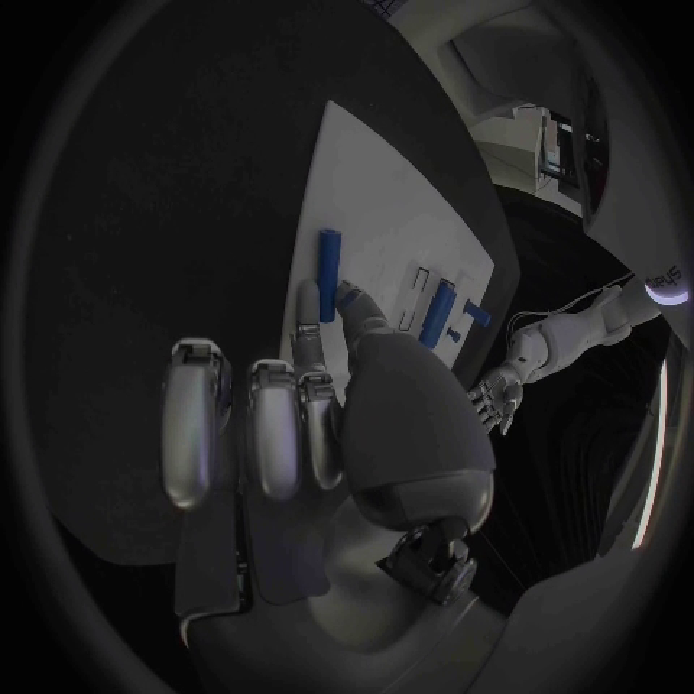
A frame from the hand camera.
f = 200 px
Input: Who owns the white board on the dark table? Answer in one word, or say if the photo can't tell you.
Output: Unknown
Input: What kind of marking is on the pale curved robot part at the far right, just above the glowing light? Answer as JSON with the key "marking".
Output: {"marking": "lettering"}
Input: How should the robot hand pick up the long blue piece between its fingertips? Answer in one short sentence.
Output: Pinch it gently but firmly around its middle, then lift it straight up.
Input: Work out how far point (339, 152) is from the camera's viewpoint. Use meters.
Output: 0.102
